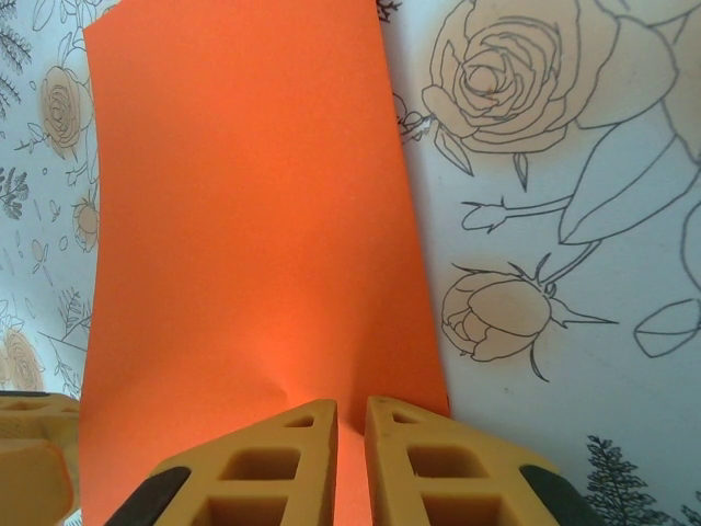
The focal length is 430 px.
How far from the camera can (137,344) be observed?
13.5 cm

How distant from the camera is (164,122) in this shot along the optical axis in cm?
11.2

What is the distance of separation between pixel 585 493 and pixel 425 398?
0.030m

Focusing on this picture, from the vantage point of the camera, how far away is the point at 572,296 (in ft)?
0.220

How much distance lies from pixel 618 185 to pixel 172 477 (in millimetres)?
76

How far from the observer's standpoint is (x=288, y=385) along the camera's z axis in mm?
104

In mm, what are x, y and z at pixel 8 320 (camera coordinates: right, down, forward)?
(-172, 29, 214)

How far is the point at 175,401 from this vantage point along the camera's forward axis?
0.129m

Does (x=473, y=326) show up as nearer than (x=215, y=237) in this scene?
Yes

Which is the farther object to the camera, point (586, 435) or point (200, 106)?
point (200, 106)

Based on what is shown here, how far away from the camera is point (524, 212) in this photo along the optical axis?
0.069 metres

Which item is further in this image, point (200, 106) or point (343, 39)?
point (200, 106)

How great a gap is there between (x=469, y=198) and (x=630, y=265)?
0.026 metres

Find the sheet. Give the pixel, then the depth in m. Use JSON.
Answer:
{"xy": [252, 219], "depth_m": 0.101}

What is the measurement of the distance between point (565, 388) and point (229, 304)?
7.9cm

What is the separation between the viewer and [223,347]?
0.377 feet

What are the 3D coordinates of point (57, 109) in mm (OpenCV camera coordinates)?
(-101, -52, 146)

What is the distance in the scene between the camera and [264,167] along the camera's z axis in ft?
0.314
